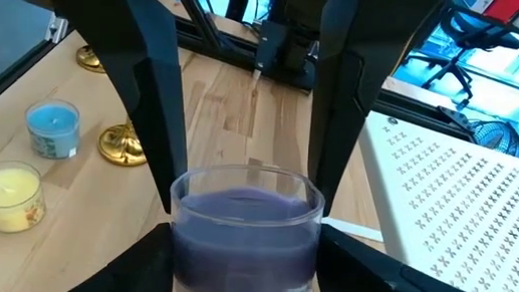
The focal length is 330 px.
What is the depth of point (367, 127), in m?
0.266
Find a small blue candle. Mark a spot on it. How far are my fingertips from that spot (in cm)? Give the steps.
Where the fingertips would meet: at (249, 236), depth ~ 10.9 cm
Small blue candle: at (52, 114), depth ~ 34.4 cm
Forward = object depth - fingertip depth = 34.4 - 10.9 = 23.5 cm
Right of the fingertips ~ -18.7 cm
Down from the fingertips ~ -8.9 cm
Total distance = sqrt(forward**2 + right**2 + down**2) = sqrt(23.5**2 + (-18.7)**2 + (-8.9)**2) = 31.3 cm
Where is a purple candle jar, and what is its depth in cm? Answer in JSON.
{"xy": [246, 207], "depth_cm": 10.9}
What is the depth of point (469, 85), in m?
2.986
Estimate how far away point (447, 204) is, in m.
0.228
